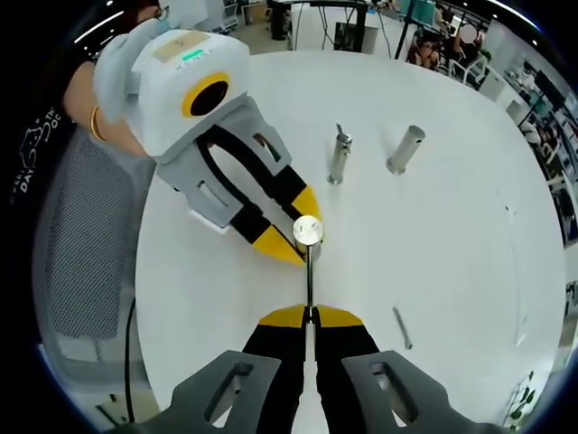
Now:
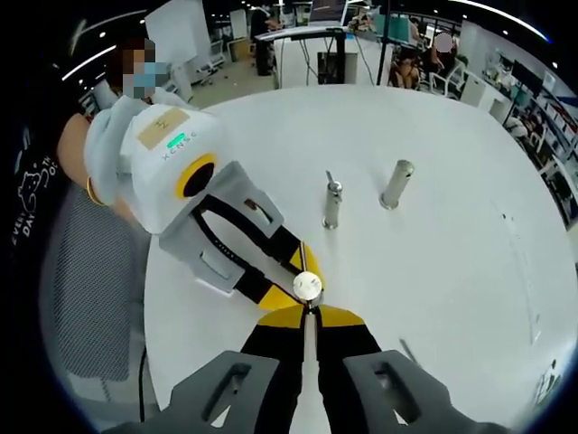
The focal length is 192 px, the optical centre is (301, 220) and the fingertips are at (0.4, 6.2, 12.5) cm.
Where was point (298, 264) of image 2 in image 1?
[300, 207]
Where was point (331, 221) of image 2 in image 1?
[336, 176]
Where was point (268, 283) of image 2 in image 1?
[266, 223]
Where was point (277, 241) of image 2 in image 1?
[281, 182]
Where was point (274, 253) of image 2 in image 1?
[276, 195]
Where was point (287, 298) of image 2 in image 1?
[285, 244]
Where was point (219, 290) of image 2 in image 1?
[212, 225]
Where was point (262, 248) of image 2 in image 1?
[264, 188]
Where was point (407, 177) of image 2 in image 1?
[417, 142]
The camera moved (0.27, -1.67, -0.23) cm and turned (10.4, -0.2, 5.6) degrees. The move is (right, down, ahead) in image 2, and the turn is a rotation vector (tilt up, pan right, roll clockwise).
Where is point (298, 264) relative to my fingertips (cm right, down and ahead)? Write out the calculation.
Same point in image 1: (300, 207)
Lens distortion: small
Without the rotation = (300, 207) rotated by (-10.4, 0.2, -5.6) degrees = (301, 242)
Parallax in y = 242 − 264 = -22 px
Pixels from centre = 242 − 220 = 22 px
Depth = (focal length × move down − pixels from centre × move ahead) ÷ parallax = (192 × (-1.67) − 22 × (-0.23)) ÷ (-22) = (-320.64 − (-5.06)) ÷ (-22) = -315.58 ÷ (-22) = 14.3 cm
Right of the camera = (x − centre x) × depth ÷ focal length = (298 − 301) × 14.3 ÷ 192 = -0.2 cm
Down from the camera = (y − centre y) × depth ÷ focal length = (264 − 220) × 14.3 ÷ 192 = 3.3 cm
Offset = (right, down, depth) − fingertips = (-0.2, 3.3, 14.3) − (0.4, 6.2, 12.5) = (-0.6, -2.9, 1.8) cm
Between the fingers? no
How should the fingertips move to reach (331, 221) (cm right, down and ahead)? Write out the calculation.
Same point in image 1: (336, 176)
Lens distortion: too large to triangulate
Depth by eye ≈ 19.8 cm
Right of the camera = (x − centre x) × depth ÷ focal length = (331 − 301) × 19.8 ÷ 192 = 3.1 cm
Down from the camera = (y − centre y) × depth ÷ focal length = (221 − 220) × 19.8 ÷ 192 = 0.1 cm
Offset = (right, down, depth) − fingertips = (3.1, 0.1, 19.8) − (0.4, 6.2, 12.5) = (2.7, -6.1, 7.3) cm
Between the fingers? no
